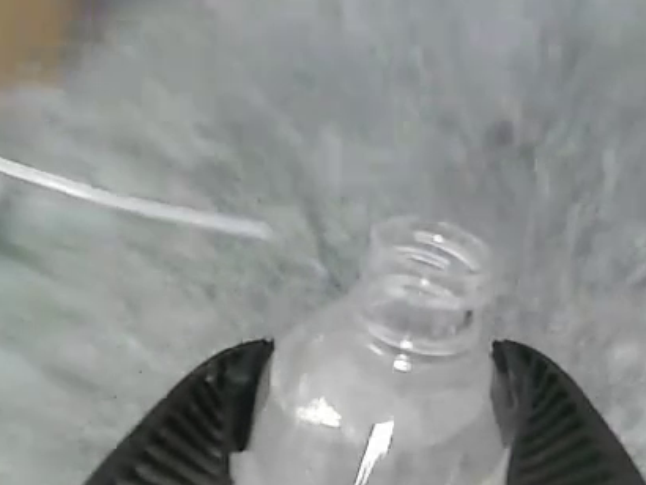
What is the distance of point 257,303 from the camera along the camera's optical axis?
0.655 feet

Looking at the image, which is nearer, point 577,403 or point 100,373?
point 577,403

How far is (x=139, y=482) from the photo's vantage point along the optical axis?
0.312 feet

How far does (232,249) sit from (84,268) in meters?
0.04

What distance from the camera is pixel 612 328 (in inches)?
8.01

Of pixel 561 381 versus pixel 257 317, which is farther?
pixel 257 317

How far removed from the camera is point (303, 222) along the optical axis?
0.636ft

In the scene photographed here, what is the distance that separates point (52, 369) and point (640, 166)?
17.1cm

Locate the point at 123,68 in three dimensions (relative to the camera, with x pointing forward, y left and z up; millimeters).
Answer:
(184, 49, 43)

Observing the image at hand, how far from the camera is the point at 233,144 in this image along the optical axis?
0.19 metres

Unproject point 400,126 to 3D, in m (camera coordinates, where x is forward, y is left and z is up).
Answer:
(0.187, -0.021, 0.031)

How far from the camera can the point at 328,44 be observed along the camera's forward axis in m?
0.18

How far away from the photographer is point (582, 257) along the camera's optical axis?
7.78 inches

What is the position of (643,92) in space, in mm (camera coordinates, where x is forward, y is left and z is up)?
(185, -86, 40)

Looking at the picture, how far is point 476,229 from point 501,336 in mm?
34

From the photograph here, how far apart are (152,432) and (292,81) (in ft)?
0.35

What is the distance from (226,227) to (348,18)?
2.49 inches

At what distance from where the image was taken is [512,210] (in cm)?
19.4

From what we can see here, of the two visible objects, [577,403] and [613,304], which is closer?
[577,403]

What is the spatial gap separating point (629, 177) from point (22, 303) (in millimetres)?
168

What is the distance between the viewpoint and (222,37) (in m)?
0.18
